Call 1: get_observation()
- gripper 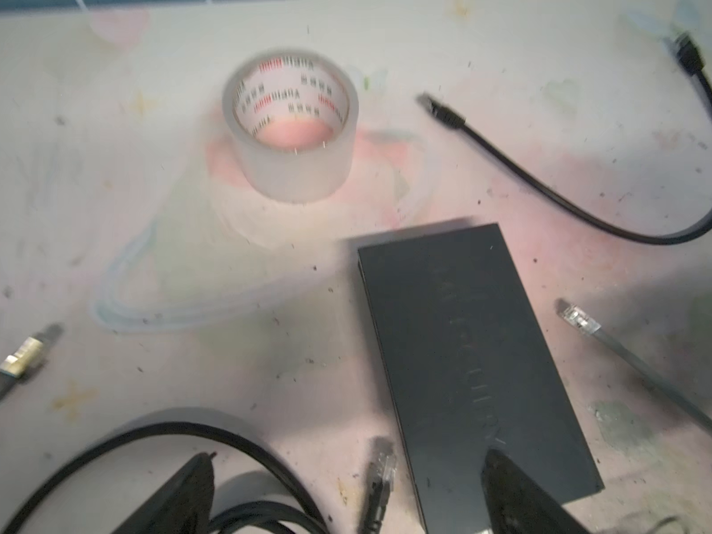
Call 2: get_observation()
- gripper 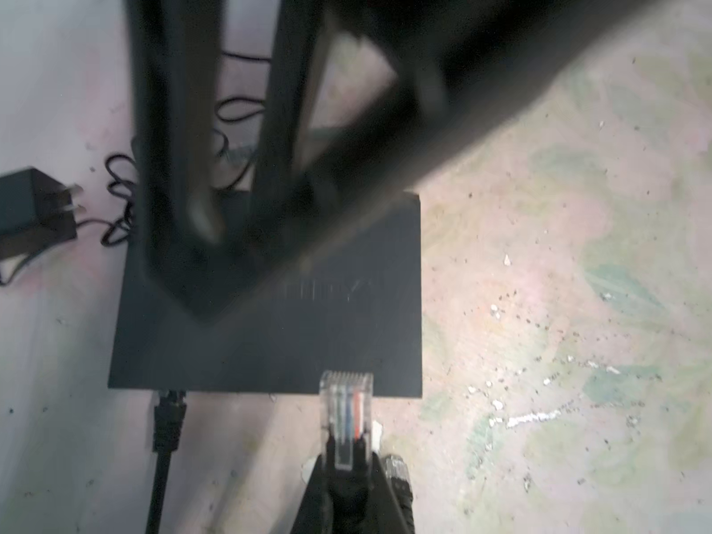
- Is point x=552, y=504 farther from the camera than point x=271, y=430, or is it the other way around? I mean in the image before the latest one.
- Point x=271, y=430
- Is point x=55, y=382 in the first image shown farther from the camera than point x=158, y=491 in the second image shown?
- Yes
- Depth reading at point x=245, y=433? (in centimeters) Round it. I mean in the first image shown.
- 17cm
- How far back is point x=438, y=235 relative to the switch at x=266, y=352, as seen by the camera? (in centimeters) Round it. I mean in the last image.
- 4cm
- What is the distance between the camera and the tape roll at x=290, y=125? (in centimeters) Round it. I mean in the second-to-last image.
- 27cm
